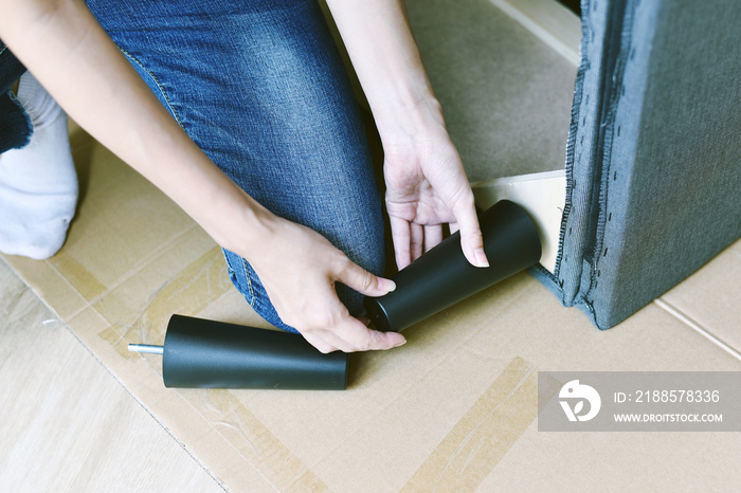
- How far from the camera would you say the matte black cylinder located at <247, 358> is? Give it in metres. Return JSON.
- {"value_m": 0.788}
